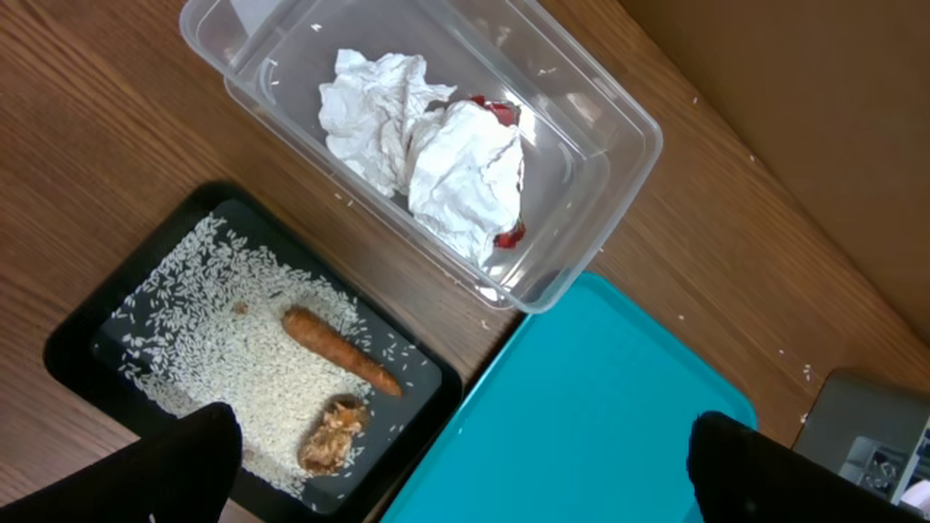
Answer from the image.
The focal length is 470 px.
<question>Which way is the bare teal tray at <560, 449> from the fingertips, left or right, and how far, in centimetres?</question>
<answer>9.2 to the right</answer>
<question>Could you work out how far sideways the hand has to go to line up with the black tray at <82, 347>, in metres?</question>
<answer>0.299 to the left</answer>
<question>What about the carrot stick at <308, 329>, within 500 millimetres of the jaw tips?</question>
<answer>yes</answer>
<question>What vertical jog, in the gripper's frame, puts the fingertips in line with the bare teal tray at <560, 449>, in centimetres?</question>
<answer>30.0 down</answer>
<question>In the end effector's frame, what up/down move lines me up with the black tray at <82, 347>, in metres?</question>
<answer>0.146 down</answer>
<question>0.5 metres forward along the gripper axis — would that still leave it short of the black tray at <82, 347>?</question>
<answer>no</answer>
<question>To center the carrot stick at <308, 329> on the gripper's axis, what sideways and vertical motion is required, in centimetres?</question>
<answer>12.9 to the left; 14.5 down</answer>
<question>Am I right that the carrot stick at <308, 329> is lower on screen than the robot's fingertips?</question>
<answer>no</answer>
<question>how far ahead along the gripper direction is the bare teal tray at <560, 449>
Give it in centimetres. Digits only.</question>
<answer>26.8</answer>
